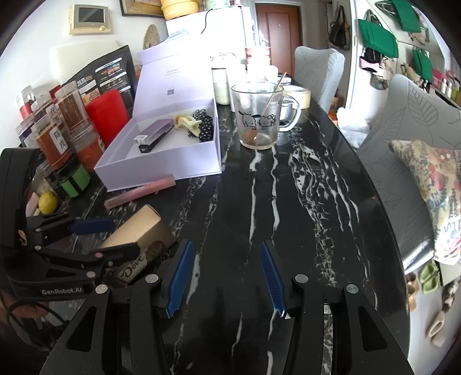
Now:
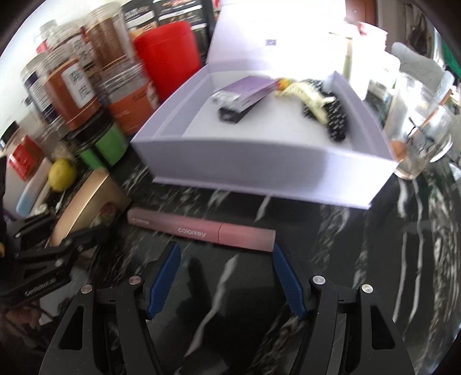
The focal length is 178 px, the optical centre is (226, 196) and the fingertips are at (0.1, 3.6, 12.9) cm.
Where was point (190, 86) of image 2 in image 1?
[123, 134]
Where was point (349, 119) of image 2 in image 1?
[214, 128]
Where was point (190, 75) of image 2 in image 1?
[122, 127]
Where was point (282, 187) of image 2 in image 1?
[167, 175]
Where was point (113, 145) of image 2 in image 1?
[82, 177]
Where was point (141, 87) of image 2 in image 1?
[94, 139]
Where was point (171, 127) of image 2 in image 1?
[114, 159]
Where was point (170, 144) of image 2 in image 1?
[115, 165]
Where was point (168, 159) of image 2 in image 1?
[112, 175]
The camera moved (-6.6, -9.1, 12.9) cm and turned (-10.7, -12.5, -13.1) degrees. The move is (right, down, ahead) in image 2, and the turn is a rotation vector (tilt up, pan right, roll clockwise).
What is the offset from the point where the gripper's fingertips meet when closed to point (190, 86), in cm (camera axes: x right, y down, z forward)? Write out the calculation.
In image 1: (123, 134)
Lens distortion: too large to triangulate
Estimated depth ≈ 20.8 cm
Right of the camera ≈ -5.0 cm
Down from the camera ≈ -15.3 cm
From the fingertips = (right, down, depth) - fingertips = (-5.0, -15.3, 20.8) - (0.1, 3.6, 12.9) = (-5.1, -18.9, 7.9) cm
Would the fingertips close on that exact spot? no
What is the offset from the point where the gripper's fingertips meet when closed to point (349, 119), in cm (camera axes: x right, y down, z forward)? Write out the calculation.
In image 1: (214, 128)
Lens distortion: too large to triangulate
Estimated depth ≈ 16.6 cm
Right of the camera ≈ 15.2 cm
Down from the camera ≈ -9.6 cm
From the fingertips = (right, down, depth) - fingertips = (15.2, -9.6, 16.6) - (0.1, 3.6, 12.9) = (15.1, -13.2, 3.7) cm
Would the fingertips close on that exact spot? no
